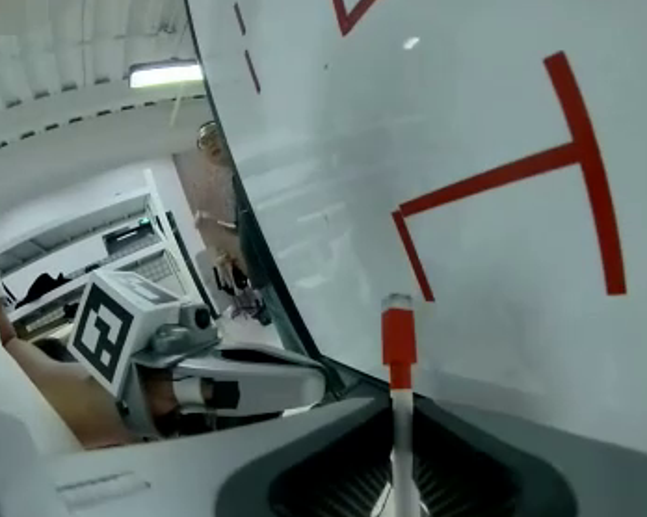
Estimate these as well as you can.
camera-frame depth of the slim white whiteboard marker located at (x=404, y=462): 10 cm
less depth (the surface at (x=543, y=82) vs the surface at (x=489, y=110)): The surface at (x=543, y=82)
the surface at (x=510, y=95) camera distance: 11 cm
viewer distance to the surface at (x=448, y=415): 8 cm
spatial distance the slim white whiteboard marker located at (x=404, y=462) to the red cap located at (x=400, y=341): 5 cm
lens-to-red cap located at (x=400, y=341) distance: 12 cm
